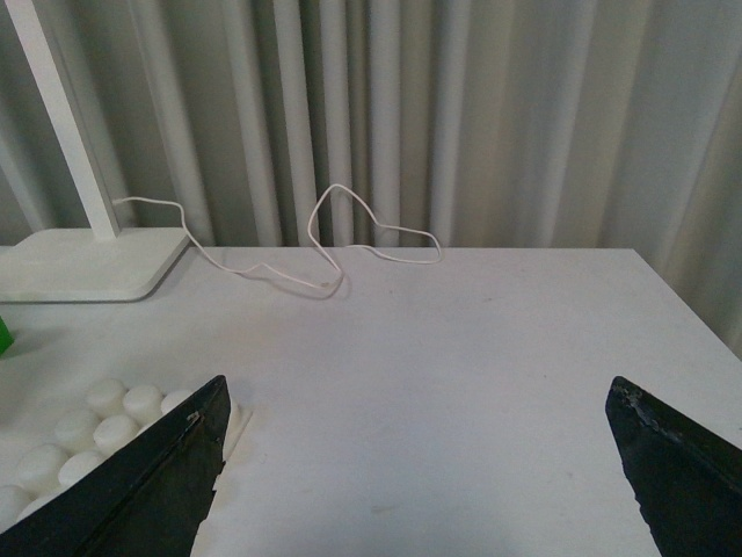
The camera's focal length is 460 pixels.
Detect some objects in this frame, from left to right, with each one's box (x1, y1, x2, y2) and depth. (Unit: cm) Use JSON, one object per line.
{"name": "green object", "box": [0, 318, 14, 354], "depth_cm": 43.4}
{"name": "white lamp", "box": [0, 0, 188, 302], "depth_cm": 54.2}

